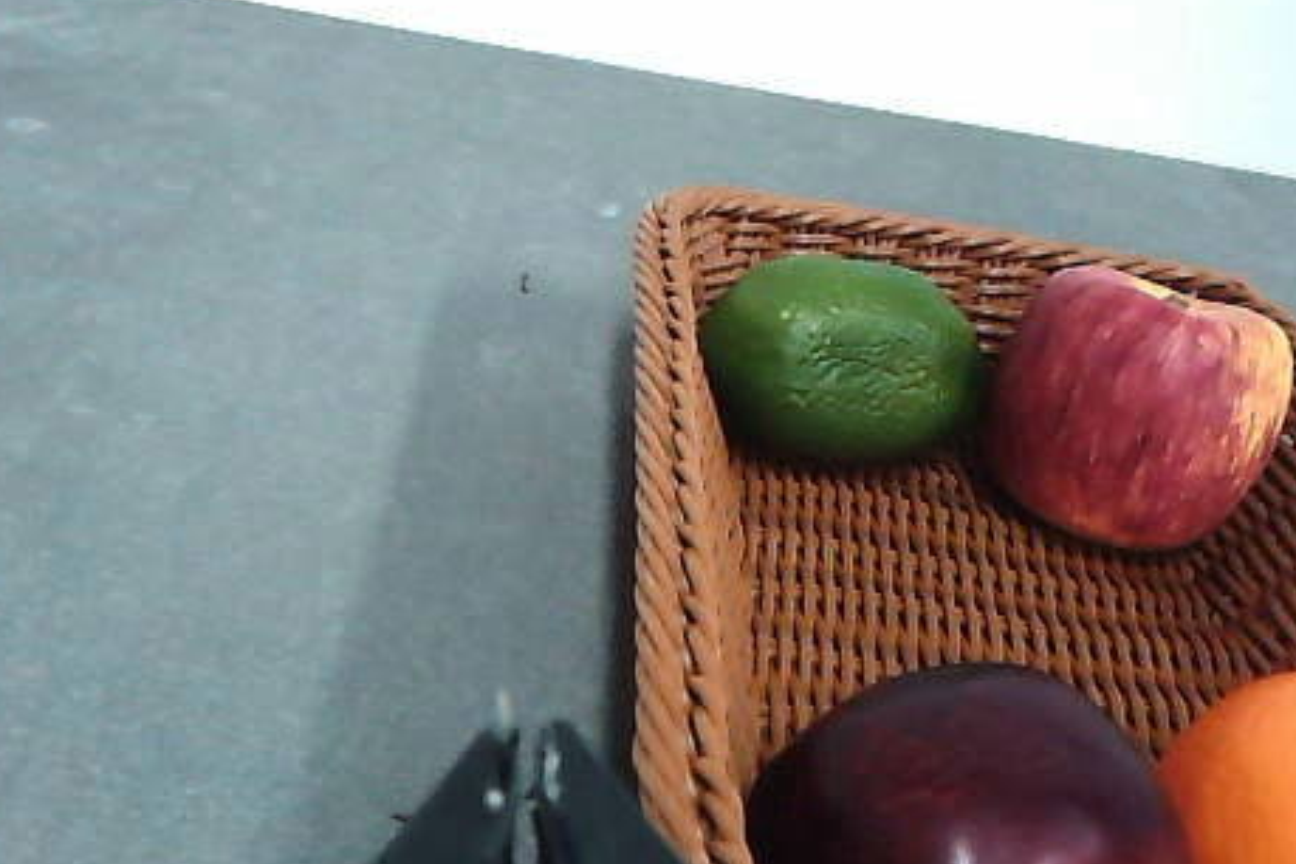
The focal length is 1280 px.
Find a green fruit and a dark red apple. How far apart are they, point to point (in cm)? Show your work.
Green fruit: pixel (842, 351), depth ~ 34.0 cm
Dark red apple: pixel (972, 848), depth ~ 19.1 cm
Difference in the image plane ~ 8.7 cm
Depth difference = 34.0 - 19.1 = 14.9 cm
Distance = sqrt(difference in the image plane**2 + depth difference**2) = sqrt(8.7**2 + 14.9**2) = 17.3 cm
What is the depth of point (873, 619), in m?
0.317
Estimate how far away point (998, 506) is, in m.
0.370
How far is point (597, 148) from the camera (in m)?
0.608
